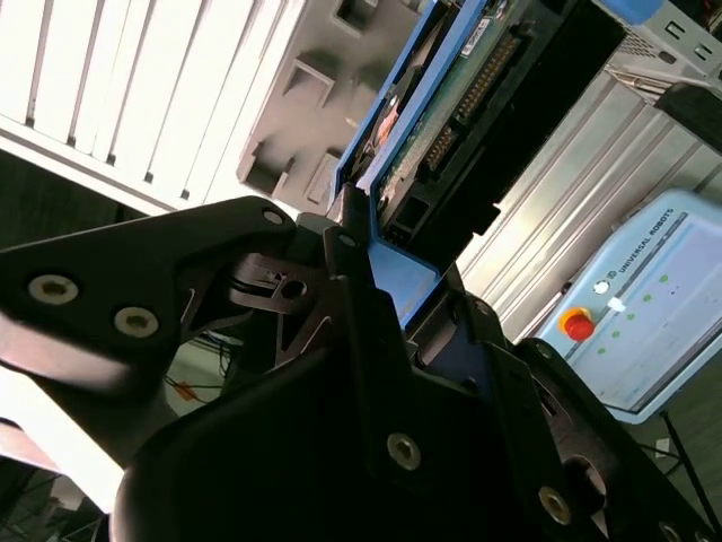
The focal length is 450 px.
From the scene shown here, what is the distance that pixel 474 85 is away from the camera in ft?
0.387

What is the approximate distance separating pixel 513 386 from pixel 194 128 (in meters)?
0.428

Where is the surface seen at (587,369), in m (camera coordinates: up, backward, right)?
(-0.127, -0.555, 0.285)

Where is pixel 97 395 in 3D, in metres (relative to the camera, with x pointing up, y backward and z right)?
(-0.019, -0.067, -0.039)

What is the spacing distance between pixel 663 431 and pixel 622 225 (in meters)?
1.879

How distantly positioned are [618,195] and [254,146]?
384 millimetres

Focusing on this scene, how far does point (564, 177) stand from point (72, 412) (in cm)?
48.7

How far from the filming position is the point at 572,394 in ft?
0.355

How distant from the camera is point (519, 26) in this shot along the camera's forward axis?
0.110m

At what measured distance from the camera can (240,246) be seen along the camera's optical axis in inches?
3.84

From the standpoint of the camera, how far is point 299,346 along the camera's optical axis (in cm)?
10.2

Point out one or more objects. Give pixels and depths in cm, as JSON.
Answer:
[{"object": "disk", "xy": [451, 112], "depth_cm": 12.2}]

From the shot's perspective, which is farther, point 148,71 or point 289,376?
point 148,71

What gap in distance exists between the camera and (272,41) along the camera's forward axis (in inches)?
15.70

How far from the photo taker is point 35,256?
0.070m

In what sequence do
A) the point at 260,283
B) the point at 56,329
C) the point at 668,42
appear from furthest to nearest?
1. the point at 668,42
2. the point at 260,283
3. the point at 56,329

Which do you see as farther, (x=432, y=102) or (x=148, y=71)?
(x=148, y=71)

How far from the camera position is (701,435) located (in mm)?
1889
